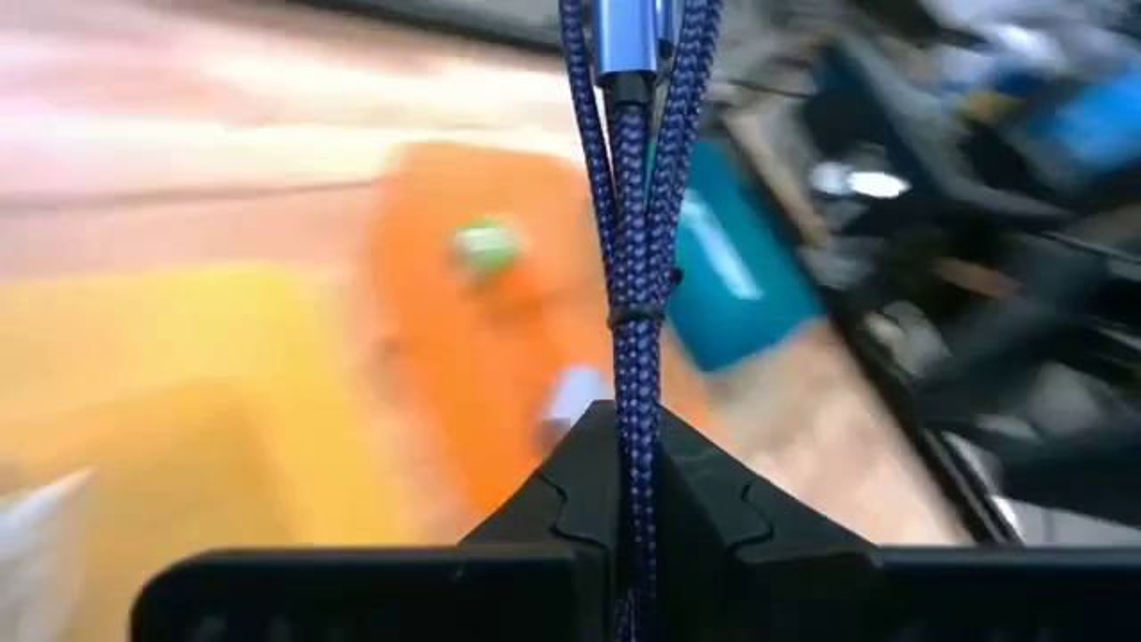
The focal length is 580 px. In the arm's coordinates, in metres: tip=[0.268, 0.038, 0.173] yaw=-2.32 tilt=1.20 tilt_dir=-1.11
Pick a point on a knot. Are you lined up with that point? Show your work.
Knot: at (628, 316)
Where the gripper would land if lowered vertically: (278, 613)
Error right in the picture ≈ -0.025 m, ignoring height (the point only appears right of the landing spot because of the viewpoint)
Error up in the picture ≈ -0.001 m
Picture right, in the arm's axes = (cos(yaw), sin(yaw)) = (cos(-2.32), sin(-2.32)) = (-0.681, -0.732)
Picture up, in the arm's axes = (-sin(yaw), cos(yaw)) = (0.732, -0.681)
Move = error right × picture right + error up × picture up = -0.025 × (-0.681, -0.732) + (-0.001) × (0.732, -0.681) = (0.016, 0.019) m
New position = tip + move = (0.268, 0.038) + (0.016, 0.019) = (0.284, 0.057) m
Length of the move = √(0.016² + 0.019²) = 0.025 m
Lined up (within 0.02 m)? 0.025 ≥ 0.02, so no
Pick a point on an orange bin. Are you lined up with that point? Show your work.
Orange bin: at (500, 339)
Where the gripper would land if lowered vertically: (278, 613)
Error right in the picture ≈ 0.075 m
Error up in the picture ≈ 0.165 m
Picture right, in the arm's axes = (cos(yaw), sin(yaw)) = (cos(-2.32), sin(-2.32)) = (-0.681, -0.732)
Picture up, in the arm's axes = (-sin(yaw), cos(yaw)) = (0.732, -0.681)
Move = error right × picture right + error up × picture up = 0.075 × (-0.681, -0.732) + 0.165 × (0.732, -0.681) = (0.070, -0.167) m
New position = tip + move = (0.268, 0.038) + (0.070, -0.167) = (0.338, -0.129) m
Length of the move = √(0.070² + (-0.167)²) = 0.181 m
Lined up (within 0.02 m)? 0.181 ≥ 0.02, so no
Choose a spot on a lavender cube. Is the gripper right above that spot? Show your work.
Lavender cube: at (574, 387)
Where the gripper would land if lowered vertically: (278, 613)
Error right in the picture ≈ 0.111 m
Error up in the picture ≈ 0.133 m
Picture right, in the arm's axes = (cos(yaw), sin(yaw)) = (cos(-2.32), sin(-2.32)) = (-0.681, -0.732)
Picture up, in the arm's axes = (-sin(yaw), cos(yaw)) = (0.732, -0.681)
Move = error right × picture right + error up × picture up = 0.111 × (-0.681, -0.732) + 0.133 × (0.732, -0.681) = (0.022, -0.172) m
New position = tip + move = (0.268, 0.038) + (0.022, -0.172) = (0.290, -0.134) m
Length of the move = √(0.022² + (-0.172)²) = 0.173 m
Lined up (within 0.02 m)? 0.173 ≥ 0.02, so no
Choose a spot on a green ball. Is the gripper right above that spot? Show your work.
Green ball: at (482, 245)
Where the gripper would land if lowered vertically: (278, 613)
Error right in the picture ≈ 0.044 m
Error up in the picture ≈ 0.213 m
Picture right, in the arm's axes = (cos(yaw), sin(yaw)) = (cos(-2.32), sin(-2.32)) = (-0.681, -0.732)
Picture up, in the arm's axes = (-sin(yaw), cos(yaw)) = (0.732, -0.681)
Move = error right × picture right + error up × picture up = 0.044 × (-0.681, -0.732) + 0.213 × (0.732, -0.681) = (0.126, -0.177) m
New position = tip + move = (0.268, 0.038) + (0.126, -0.177) = (0.394, -0.139) m
Length of the move = √(0.126² + (-0.177)²) = 0.217 m
Lined up (within 0.02 m)? 0.217 ≥ 0.02, so no
